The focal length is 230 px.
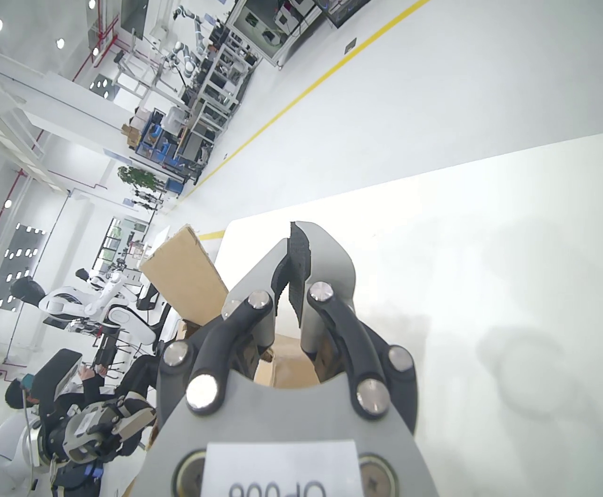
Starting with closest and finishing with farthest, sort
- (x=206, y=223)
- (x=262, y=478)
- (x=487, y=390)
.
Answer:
1. (x=262, y=478)
2. (x=487, y=390)
3. (x=206, y=223)

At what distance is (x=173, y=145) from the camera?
5228 millimetres

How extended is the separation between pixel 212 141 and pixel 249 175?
305.2 centimetres

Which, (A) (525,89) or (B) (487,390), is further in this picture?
(A) (525,89)

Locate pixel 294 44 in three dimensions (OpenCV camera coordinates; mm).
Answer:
(7, -2714, 2947)

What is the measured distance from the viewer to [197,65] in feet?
13.83

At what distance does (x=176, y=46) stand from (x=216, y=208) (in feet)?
11.23

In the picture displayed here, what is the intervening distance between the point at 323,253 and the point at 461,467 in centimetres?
24.6

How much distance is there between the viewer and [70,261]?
215.44 inches

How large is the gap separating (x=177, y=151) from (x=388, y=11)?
4660 mm

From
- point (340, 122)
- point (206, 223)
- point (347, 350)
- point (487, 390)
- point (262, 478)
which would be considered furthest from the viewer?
point (206, 223)

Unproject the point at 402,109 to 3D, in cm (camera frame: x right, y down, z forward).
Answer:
(58.3, -72.1, 118.5)

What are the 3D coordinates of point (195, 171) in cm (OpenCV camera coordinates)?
(-232.7, -167.0, 527.8)

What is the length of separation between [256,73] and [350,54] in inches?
123.23

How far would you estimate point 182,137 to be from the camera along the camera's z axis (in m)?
4.75

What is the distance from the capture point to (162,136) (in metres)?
5.17

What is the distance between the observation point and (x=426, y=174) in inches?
11.53

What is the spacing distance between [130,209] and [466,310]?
25.869 ft

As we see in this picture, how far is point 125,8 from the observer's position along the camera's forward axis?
463.7 cm

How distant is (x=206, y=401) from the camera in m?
0.06

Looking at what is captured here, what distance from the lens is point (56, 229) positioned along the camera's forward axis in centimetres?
538.7

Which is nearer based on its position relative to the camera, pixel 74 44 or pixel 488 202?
pixel 488 202

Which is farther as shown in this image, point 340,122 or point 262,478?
point 340,122
